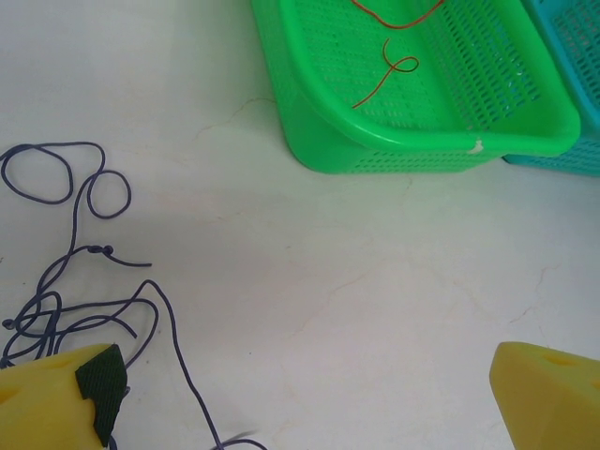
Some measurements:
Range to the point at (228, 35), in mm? approx. 315 millimetres
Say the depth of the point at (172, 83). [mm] approx. 275 millimetres
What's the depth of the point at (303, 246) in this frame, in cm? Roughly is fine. approx. 26 centimetres
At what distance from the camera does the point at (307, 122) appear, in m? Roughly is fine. approx. 0.24 metres
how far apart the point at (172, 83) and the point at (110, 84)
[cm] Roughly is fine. approx. 4 centimetres
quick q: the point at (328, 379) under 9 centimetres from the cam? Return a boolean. false
